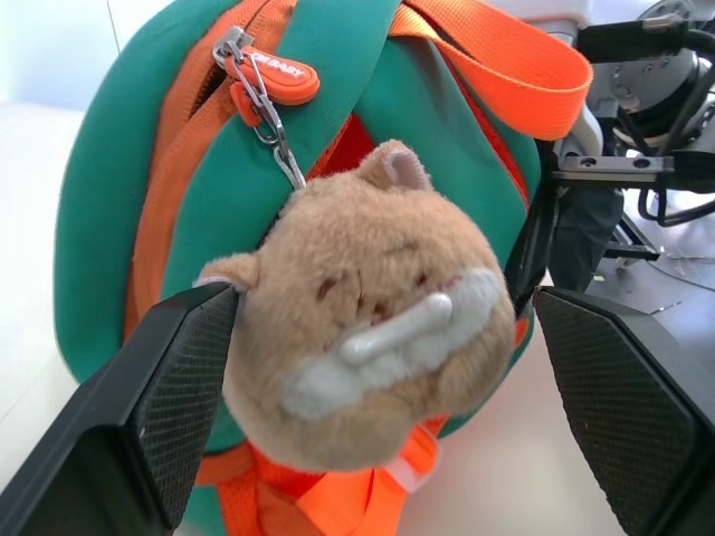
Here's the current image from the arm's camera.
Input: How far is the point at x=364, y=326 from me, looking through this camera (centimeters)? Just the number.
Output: 10
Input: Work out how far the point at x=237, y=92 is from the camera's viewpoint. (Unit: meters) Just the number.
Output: 0.12
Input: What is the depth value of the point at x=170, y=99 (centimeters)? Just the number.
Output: 13
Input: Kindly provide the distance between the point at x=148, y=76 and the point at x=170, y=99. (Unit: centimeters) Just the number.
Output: 1
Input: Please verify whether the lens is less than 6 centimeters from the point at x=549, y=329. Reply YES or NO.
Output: NO
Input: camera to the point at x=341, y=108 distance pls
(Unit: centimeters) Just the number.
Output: 13
